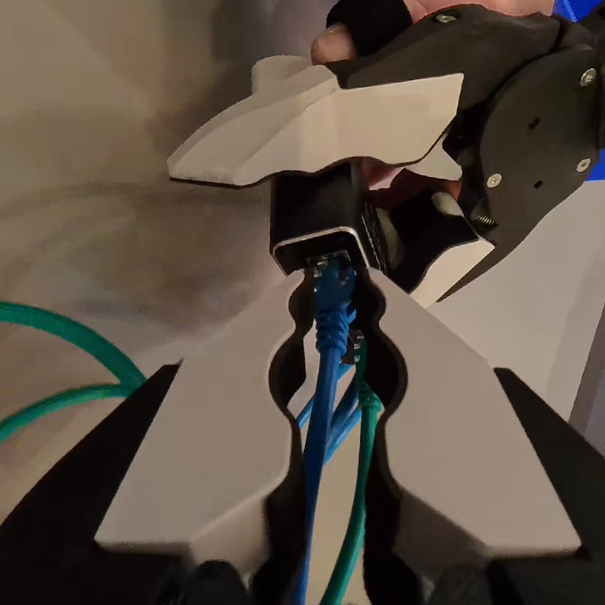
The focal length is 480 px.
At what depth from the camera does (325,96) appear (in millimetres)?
138

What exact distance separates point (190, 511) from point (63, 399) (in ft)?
0.587

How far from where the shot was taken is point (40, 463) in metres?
0.221

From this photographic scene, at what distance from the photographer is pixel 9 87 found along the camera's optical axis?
0.696 ft

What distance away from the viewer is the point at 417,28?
5.45 inches

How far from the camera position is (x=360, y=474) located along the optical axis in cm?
14.6

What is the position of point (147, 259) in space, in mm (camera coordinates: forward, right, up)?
(245, -76, 21)

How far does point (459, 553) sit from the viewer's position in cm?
6.2

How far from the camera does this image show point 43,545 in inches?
2.53

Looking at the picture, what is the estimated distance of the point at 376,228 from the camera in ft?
0.615

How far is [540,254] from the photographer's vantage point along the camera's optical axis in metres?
0.451

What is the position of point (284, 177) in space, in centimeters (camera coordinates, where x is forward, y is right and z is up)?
(16.3, -0.5, 4.2)

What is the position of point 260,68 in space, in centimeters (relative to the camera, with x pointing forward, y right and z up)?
(16.7, -1.3, 7.9)
